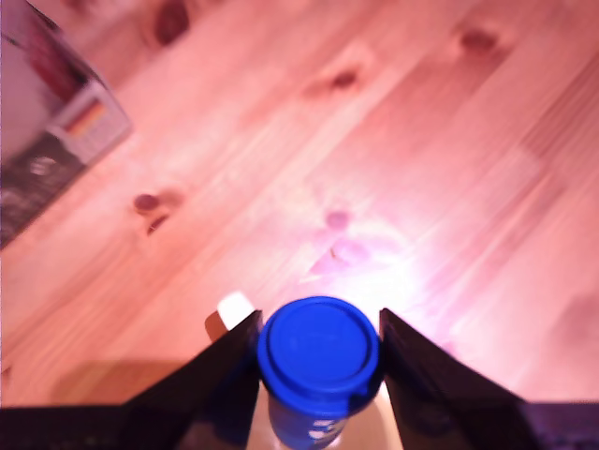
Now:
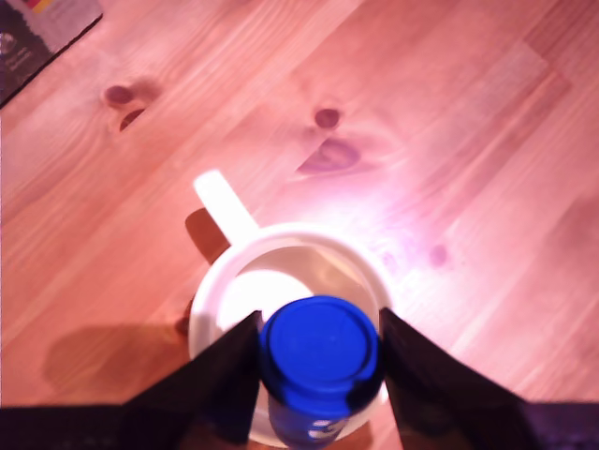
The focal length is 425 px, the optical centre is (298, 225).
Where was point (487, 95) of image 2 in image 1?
[486, 197]
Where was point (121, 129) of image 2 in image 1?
[147, 234]
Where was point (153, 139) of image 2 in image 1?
[177, 242]
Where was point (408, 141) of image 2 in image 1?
[413, 241]
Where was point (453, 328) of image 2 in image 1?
hidden
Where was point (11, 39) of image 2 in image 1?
[51, 161]
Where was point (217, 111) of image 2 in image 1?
[236, 215]
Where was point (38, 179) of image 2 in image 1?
[71, 283]
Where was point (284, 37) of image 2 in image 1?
[297, 145]
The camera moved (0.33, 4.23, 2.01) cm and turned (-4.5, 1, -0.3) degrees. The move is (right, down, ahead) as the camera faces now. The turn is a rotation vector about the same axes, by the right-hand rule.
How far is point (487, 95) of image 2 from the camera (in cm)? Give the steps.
In image 1: (486, 197)
Lens distortion: small
With the camera's turn undone = (486, 197) rotated by (4.5, -1, 0.3) degrees = (479, 165)
Parallax in y = 165 - 95 = 70 px
Pixels from centre = 165 - 225 = -60 px
Depth = (focal length × move down - pixels from centre × move ahead) / parallax = (425 × 4.23 - (-60) × 2.01) / 70 = (1797.75 - (-120.6)) / 70 = 1918.35 / 70 = 27.4 cm
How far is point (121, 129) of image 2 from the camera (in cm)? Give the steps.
In image 1: (147, 234)
Lens distortion: small
With the camera's turn undone = (147, 234) rotated by (4.5, -1, 0.3) degrees = (138, 200)
Parallax in y = 200 - 129 = 71 px
Pixels from centre = 200 - 225 = -25 px
Depth = (focal length × move down - pixels from centre × move ahead) / parallax = (425 × 4.23 - (-25) × 2.01) / 71 = (1797.75 - (-50.25)) / 71 = 1848 / 71 = 26.0 cm
